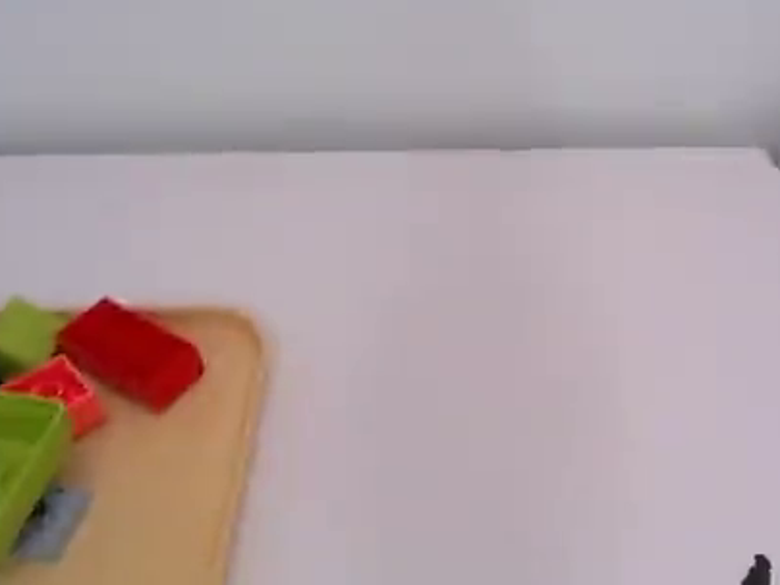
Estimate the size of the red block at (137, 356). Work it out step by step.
Actual size ≈ 6.6 cm
Edges: (72, 318), (187, 385)
Size in pixels = √((187 - 72)² + (385 - 318)²) = 133 px
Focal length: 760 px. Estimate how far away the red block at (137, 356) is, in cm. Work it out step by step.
Distance = focal length × actual size / size in pixels = 760 × 6.6 / 133 = 37.7 cm
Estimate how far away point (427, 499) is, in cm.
33.2
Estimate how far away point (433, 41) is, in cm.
49.0
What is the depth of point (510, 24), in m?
0.484
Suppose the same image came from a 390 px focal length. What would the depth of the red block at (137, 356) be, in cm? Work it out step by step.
Distance = focal length × actual size / size in pixels = 390 × 6.6 / 133 = 19.4 cm
